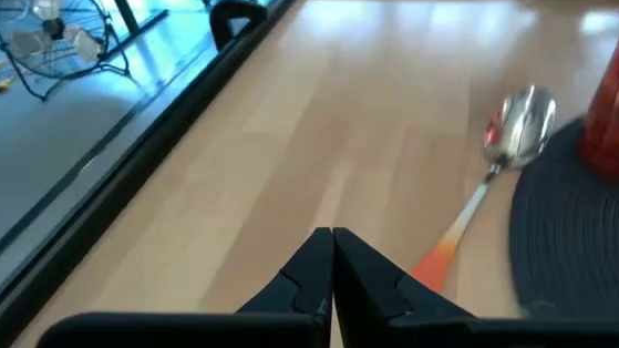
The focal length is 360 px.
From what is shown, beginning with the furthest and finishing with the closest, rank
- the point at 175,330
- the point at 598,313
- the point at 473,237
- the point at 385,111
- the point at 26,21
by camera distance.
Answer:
the point at 26,21 > the point at 385,111 > the point at 473,237 > the point at 598,313 > the point at 175,330

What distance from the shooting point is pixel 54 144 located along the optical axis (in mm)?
1778

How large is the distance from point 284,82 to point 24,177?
71.21 inches

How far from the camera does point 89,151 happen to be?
1708 millimetres

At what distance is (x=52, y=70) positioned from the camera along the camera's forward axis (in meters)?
2.23

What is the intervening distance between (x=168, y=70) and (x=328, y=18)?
1.97 m

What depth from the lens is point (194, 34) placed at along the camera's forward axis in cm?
248.8

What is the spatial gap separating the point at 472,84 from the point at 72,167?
5.937 feet

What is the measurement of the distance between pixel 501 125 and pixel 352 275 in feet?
0.79

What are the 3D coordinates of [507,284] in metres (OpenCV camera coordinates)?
(0.111, 0.062, 0.201)

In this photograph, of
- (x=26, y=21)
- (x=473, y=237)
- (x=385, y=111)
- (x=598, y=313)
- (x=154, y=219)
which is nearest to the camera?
(x=598, y=313)

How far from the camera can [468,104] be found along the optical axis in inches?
12.54

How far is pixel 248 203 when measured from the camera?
0.858 feet

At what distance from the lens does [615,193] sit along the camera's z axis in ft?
0.77

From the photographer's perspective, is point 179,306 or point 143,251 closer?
point 179,306

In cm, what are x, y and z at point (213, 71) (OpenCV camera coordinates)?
(-10.0, -10.6, 37.1)

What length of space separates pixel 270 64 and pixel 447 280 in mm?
291

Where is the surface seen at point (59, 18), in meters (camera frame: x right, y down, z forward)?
(-1.486, -0.924, 2.081)

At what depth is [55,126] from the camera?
187.9 cm

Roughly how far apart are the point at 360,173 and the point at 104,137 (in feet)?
6.08

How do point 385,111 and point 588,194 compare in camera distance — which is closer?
point 588,194

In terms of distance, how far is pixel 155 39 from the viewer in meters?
2.50

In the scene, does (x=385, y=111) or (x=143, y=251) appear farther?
(x=385, y=111)
